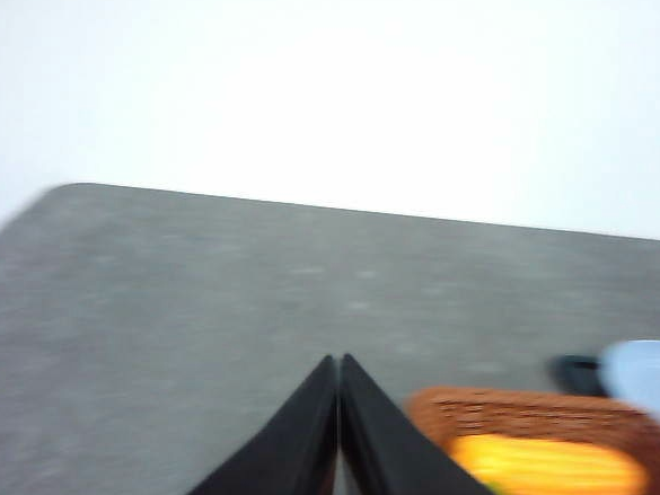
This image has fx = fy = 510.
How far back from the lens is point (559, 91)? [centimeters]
76.0 cm
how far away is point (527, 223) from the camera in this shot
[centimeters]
87.0 cm
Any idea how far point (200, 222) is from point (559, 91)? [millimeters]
561 mm
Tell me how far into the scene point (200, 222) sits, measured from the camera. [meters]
0.715 m
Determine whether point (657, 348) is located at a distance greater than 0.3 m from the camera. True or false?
true
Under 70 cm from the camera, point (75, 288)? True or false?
true
